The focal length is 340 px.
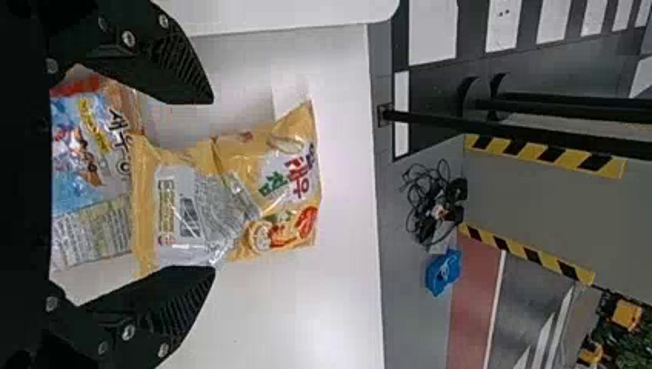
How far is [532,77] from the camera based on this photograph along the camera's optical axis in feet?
8.306

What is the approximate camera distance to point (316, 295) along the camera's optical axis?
53.0cm

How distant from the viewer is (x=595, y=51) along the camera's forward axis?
3.301 metres

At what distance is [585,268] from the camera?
1.757m

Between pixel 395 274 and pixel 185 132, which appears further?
pixel 395 274

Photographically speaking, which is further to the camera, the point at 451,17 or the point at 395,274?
the point at 395,274

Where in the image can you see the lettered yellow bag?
(231,202)

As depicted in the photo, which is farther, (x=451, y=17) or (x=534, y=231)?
(x=534, y=231)

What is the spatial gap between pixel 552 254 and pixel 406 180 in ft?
3.069

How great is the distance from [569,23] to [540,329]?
14.209 feet

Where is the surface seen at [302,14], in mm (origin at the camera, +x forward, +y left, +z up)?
(337, 29, 171)

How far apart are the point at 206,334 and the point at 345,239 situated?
237mm

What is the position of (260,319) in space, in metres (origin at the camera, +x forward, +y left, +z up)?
(0.471, 0.100, -0.192)

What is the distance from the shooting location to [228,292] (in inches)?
16.68

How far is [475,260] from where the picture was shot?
273.2cm

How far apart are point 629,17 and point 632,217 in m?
3.545

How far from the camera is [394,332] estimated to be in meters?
2.184

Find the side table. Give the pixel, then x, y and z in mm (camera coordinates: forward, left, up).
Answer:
(308, 315), at (530, 36, -211)

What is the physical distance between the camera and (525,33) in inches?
88.70
